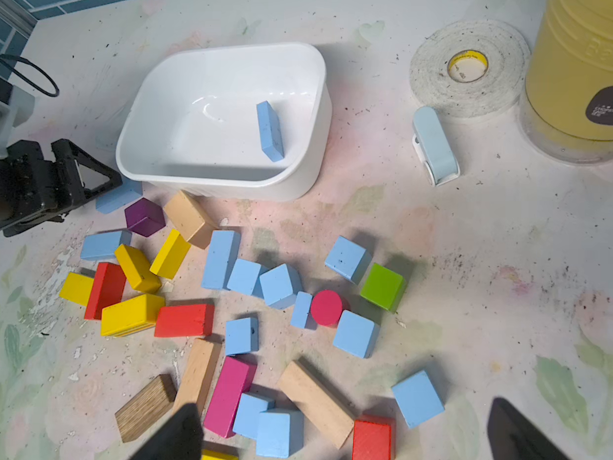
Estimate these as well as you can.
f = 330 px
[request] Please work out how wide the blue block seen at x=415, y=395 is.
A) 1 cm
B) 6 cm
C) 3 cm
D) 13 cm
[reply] C)
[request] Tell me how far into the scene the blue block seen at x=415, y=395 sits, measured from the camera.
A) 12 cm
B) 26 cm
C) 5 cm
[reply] B)
